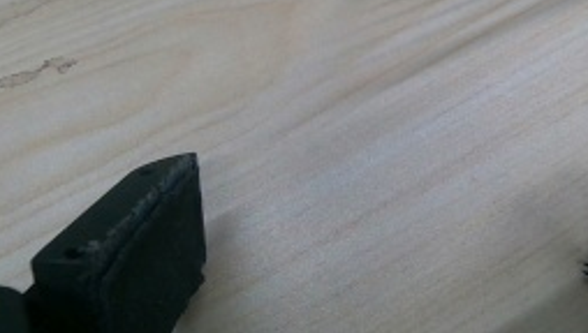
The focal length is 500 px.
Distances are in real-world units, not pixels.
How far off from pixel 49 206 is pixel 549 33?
181 mm

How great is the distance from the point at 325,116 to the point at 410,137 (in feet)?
0.096

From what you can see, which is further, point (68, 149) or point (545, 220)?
point (68, 149)

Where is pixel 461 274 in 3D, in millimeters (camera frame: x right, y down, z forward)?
(48, 31, 140)

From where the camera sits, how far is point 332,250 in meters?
0.146

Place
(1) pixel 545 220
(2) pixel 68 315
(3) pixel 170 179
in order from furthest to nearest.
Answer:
(1) pixel 545 220
(3) pixel 170 179
(2) pixel 68 315

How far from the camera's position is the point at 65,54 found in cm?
18.9

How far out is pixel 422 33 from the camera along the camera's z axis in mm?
182

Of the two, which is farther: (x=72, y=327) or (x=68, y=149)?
(x=68, y=149)

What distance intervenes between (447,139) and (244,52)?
7.9 cm

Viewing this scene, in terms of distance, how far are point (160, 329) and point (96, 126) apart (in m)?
0.101

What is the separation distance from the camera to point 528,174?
0.152 metres

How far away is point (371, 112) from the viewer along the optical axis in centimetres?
16.8

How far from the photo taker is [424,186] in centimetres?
15.3

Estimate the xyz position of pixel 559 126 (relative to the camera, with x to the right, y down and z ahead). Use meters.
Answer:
(0.089, -0.014, 0.159)

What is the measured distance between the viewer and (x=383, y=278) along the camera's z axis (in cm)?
14.1

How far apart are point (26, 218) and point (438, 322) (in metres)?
0.123

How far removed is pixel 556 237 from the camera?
142 mm

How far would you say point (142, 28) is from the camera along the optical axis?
19.3cm

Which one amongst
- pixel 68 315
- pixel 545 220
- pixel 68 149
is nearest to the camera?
pixel 68 315

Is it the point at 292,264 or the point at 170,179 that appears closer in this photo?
the point at 170,179

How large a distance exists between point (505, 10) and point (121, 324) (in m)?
0.173

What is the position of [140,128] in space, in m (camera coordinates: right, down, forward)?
(-0.050, -0.013, 0.172)
